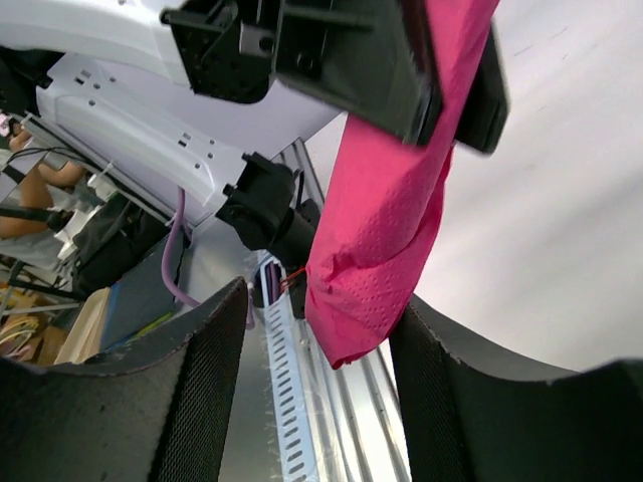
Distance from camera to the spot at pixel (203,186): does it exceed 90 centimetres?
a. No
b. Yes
a.
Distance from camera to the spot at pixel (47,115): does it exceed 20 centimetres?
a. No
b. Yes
b.
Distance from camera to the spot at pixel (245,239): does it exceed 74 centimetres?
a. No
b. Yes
a.
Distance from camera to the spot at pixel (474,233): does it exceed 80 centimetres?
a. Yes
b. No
b.
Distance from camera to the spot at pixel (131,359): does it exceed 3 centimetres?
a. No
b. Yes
b.
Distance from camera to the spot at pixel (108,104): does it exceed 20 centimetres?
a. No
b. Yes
b.
